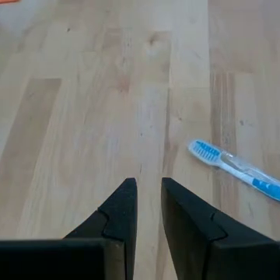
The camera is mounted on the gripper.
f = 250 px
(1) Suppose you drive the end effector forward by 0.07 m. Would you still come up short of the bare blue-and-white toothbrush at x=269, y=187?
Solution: yes
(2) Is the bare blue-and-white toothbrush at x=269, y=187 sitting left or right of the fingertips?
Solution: right
